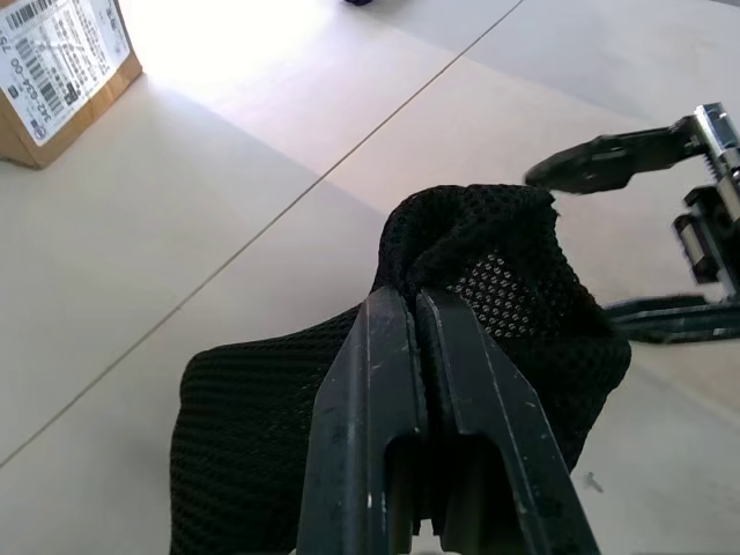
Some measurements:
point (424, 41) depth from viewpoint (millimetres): 391
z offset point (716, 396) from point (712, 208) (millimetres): 31
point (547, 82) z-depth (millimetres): 355
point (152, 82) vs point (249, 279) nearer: point (249, 279)
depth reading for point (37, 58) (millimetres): 265
